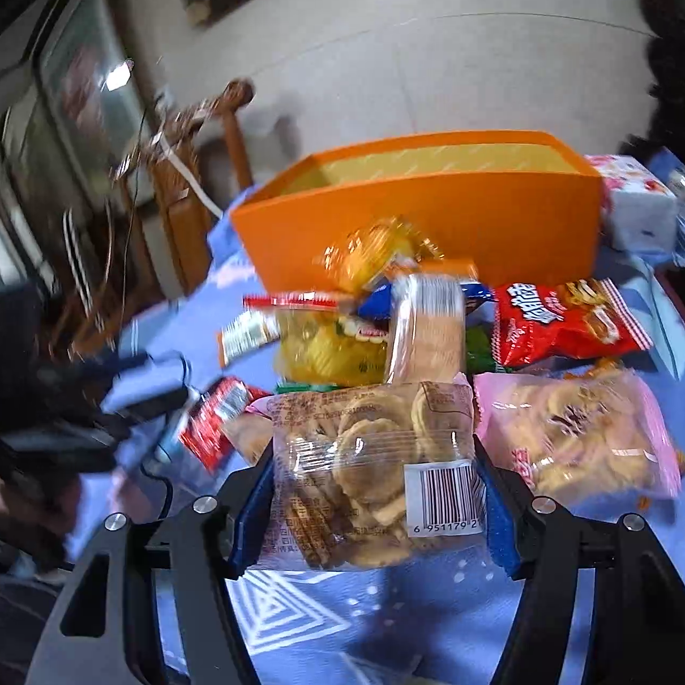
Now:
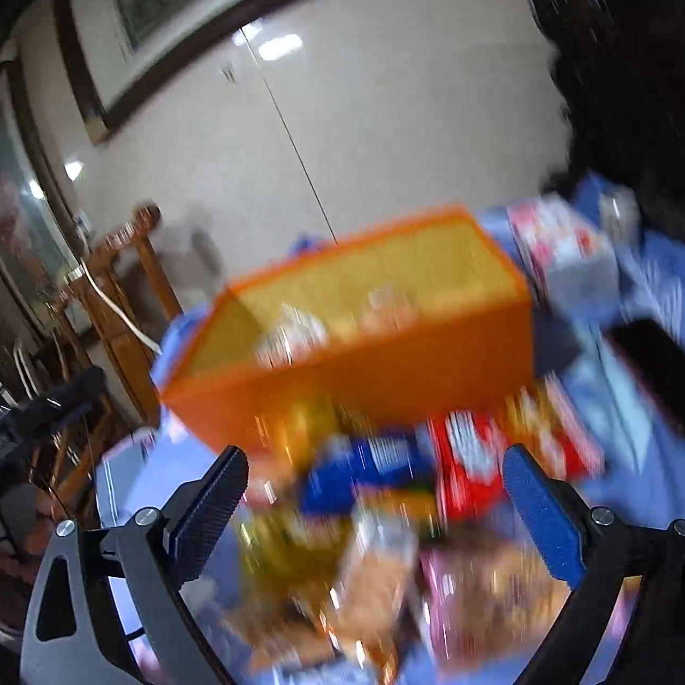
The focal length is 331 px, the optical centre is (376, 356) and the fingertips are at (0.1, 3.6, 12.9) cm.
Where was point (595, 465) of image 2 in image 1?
[644, 349]
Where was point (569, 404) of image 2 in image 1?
[622, 301]
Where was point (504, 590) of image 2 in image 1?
[561, 416]
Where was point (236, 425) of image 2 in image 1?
[302, 251]
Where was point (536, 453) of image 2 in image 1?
[592, 321]
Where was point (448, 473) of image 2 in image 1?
[506, 324]
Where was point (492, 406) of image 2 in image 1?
[554, 285]
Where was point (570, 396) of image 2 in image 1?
[623, 298]
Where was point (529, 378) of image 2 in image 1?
[588, 276]
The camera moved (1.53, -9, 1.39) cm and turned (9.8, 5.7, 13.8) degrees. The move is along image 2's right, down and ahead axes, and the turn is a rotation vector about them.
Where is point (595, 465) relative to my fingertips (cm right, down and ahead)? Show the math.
Same point in image 1: (644, 349)
Lens distortion: too large to triangulate
Depth ≈ 17.7 cm
Right of the camera ≈ 14.7 cm
Down from the camera ≈ 7.3 cm
From the fingertips = (right, down, depth) - fingertips = (14.7, 7.3, 17.7) - (0.1, 3.6, 12.9) = (14.6, 3.7, 4.8) cm
Between the fingers? no
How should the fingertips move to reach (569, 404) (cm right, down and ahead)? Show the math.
Same point in image 1: (622, 301)
Lens distortion: too large to triangulate
Depth ≈ 23.1 cm
Right of the camera ≈ 15.5 cm
Down from the camera ≈ 3.9 cm
From the fingertips = (right, down, depth) - fingertips = (15.5, 3.9, 23.1) - (0.1, 3.6, 12.9) = (15.4, 0.3, 10.2) cm
Between the fingers? no
